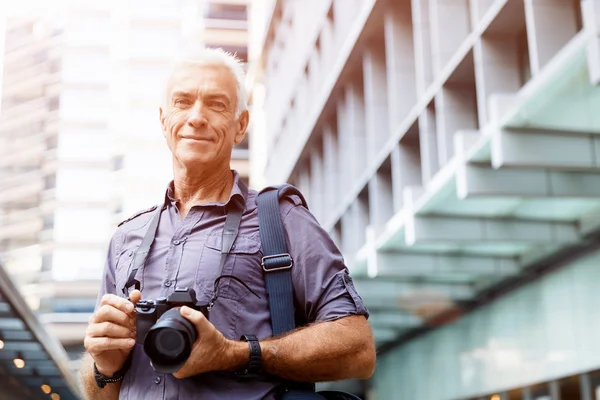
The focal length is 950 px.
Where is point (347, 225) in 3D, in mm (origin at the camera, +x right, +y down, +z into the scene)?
(857, 460, 17047)

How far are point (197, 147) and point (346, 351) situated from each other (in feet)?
2.44

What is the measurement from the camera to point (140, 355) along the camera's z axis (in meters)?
2.59

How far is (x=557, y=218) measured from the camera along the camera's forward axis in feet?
38.2

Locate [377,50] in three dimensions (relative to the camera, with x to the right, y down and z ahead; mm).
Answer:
(1280, -2469, 15609)

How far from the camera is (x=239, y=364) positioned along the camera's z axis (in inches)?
96.4

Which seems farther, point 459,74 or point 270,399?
point 459,74

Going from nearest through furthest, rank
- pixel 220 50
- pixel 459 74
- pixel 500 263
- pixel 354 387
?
pixel 220 50 → pixel 459 74 → pixel 500 263 → pixel 354 387

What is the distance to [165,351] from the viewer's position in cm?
222

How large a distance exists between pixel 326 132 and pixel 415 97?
6024 millimetres

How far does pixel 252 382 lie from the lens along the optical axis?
251 centimetres

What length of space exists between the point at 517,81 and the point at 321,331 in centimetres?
790

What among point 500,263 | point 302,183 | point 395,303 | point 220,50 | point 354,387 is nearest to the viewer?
point 220,50

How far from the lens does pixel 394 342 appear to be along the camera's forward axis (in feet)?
61.0

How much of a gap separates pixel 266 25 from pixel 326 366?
3070 centimetres

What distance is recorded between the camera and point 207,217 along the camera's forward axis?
2.79 m

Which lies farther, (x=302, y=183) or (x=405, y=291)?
(x=302, y=183)

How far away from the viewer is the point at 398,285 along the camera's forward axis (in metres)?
15.2

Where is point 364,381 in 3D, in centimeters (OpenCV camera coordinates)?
(131, 369, 1923)

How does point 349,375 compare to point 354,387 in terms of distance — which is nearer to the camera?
point 349,375

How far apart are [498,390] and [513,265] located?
6.00 feet

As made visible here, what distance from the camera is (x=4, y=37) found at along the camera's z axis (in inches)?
753

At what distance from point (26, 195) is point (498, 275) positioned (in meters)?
16.5
